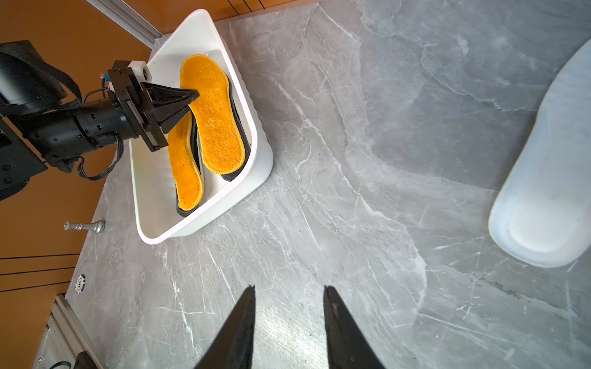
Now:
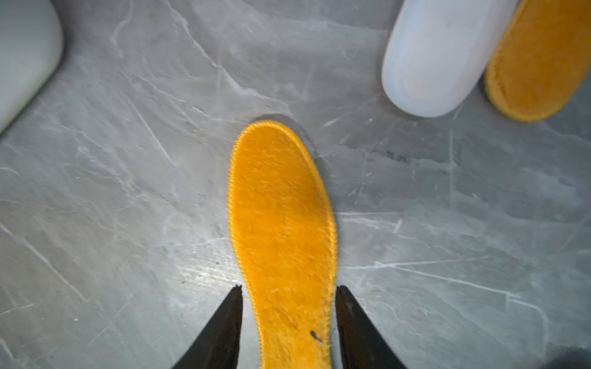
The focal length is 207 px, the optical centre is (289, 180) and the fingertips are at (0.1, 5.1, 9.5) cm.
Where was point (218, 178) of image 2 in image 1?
[347, 265]
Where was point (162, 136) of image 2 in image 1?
[314, 229]
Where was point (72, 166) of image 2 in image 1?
[258, 234]
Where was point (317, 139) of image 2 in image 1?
[429, 257]
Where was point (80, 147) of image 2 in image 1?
[265, 224]
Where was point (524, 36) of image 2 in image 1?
out of view
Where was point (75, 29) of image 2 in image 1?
[277, 161]
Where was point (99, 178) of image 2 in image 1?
[271, 245]
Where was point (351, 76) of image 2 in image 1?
[460, 217]
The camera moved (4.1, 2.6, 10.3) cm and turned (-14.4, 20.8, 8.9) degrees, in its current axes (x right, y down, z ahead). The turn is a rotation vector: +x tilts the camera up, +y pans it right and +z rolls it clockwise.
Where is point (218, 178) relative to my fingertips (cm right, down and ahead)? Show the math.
Same point in image 1: (347, 265)
Lens distortion: small
Without the rotation = (347, 265) rotated by (14.4, -20.8, -8.9) degrees = (276, 203)
Shift in x = 276 - 218 = 58 px
Pixels from centre = 276 - 289 = -13 px
Depth = (focal length * move right - pixels from centre * move ahead) / shift = (207 * 4.1 - (-13) * 10.3) / 58 = (848.7 - (-133.9)) / 58 = 982.6 / 58 = 16.9 cm
Right of the camera = (x - centre x) * depth / focal length = (218 - 289) * 16.9 / 207 = -5.8 cm
Down from the camera = (y - centre y) * depth / focal length = (178 - 180) * 16.9 / 207 = -0.2 cm
From the fingertips = (right, down, depth) - fingertips = (-5.8, -0.2, 16.9) - (0.1, 5.1, 9.5) = (-5.9, -5.3, 7.4) cm
Between the fingers? no
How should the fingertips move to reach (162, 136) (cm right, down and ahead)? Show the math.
Same point in image 1: (314, 229)
Lens distortion: small
Without the rotation = (314, 229) rotated by (14.4, -20.8, -8.9) degrees = (241, 178)
Shift in x = 241 - 162 = 79 px
Pixels from centre = 241 - 289 = -48 px
Depth = (focal length * move right - pixels from centre * move ahead) / shift = (207 * 4.1 - (-48) * 10.3) / 79 = (848.7 - (-494.4)) / 79 = 1343.1 / 79 = 17.0 cm
Right of the camera ~ -10.4 cm
Down from the camera ~ -3.3 cm
From the fingertips = (right, down, depth) - fingertips = (-10.4, -3.3, 17.0) - (0.1, 5.1, 9.5) = (-10.5, -8.4, 7.5) cm
Between the fingers? no
